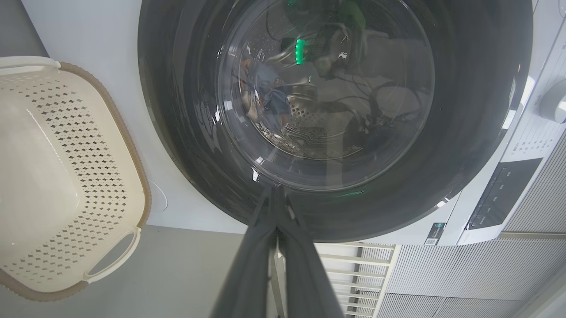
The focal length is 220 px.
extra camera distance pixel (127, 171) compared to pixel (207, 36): 0.124 metres
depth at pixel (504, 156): 0.281 metres
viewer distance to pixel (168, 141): 0.331 metres
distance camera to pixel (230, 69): 0.308 metres
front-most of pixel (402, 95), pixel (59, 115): pixel (402, 95)
